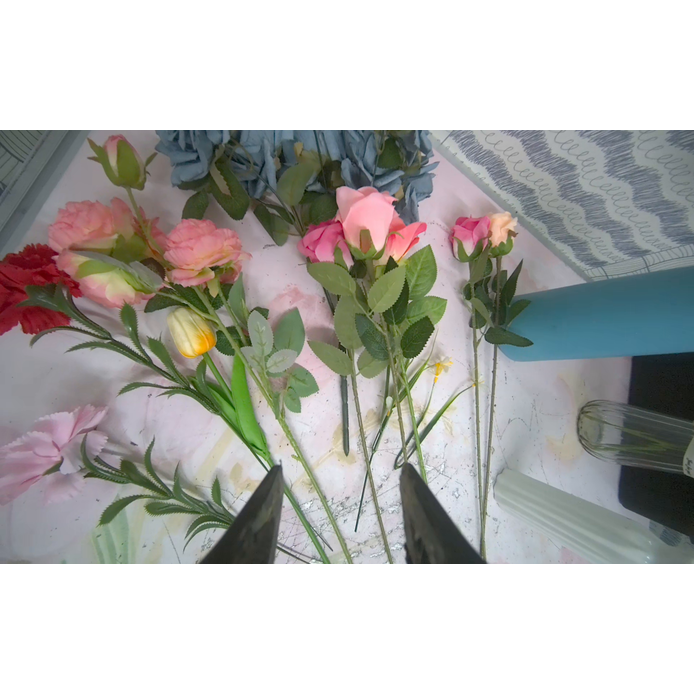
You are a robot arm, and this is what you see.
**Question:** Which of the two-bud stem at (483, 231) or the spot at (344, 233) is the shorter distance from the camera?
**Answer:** the spot at (344, 233)

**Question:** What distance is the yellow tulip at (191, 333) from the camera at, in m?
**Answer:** 0.213 m

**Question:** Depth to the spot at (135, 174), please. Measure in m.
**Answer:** 0.186 m

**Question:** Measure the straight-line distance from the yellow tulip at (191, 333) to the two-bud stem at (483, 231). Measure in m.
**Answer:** 0.368 m

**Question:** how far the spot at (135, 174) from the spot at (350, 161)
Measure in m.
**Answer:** 0.190 m

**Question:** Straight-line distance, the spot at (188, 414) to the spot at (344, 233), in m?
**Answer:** 0.222 m

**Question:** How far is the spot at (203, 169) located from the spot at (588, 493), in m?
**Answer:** 0.752 m

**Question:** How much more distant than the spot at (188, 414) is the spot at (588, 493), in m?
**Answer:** 0.224 m

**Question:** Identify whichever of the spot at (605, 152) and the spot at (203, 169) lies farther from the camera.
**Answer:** the spot at (605, 152)

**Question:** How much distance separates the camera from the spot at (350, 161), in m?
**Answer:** 0.254 m

